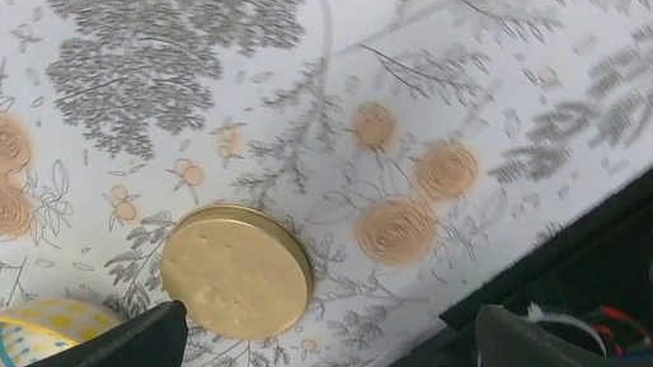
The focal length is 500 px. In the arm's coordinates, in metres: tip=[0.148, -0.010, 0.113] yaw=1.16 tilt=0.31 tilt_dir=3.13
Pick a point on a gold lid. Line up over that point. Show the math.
Gold lid: at (236, 267)
Spot straight below the gripper: (360, 170)
Offset right in the picture ≈ -0.062 m
Offset up in the picture ≈ -0.054 m
Picture right, in the arm's axes = (cos(yaw), sin(yaw)) = (cos(1.16), sin(1.16)) = (0.399, 0.917)
Picture up, in the arm's axes = (-sin(yaw), cos(yaw)) = (-0.917, 0.399)
Move = offset right · picture right + offset up · picture up = -0.062 · (0.399, 0.917) + (-0.054) · (-0.917, 0.399) = (0.025, -0.078) m
Goal = tip + move = (0.148, -0.010) + (0.025, -0.078) = (0.173, -0.088) m
Length of the move = √(0.025² + (-0.078)²) = 0.082 m
Lined up already (within 0.02 m)? 0.082 ≥ 0.02, so no
